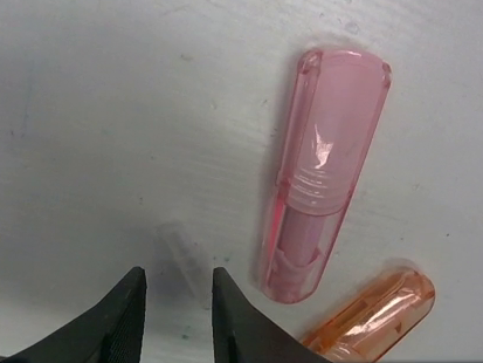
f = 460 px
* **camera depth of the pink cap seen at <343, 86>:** 13 cm.
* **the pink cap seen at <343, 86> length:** 8 cm.
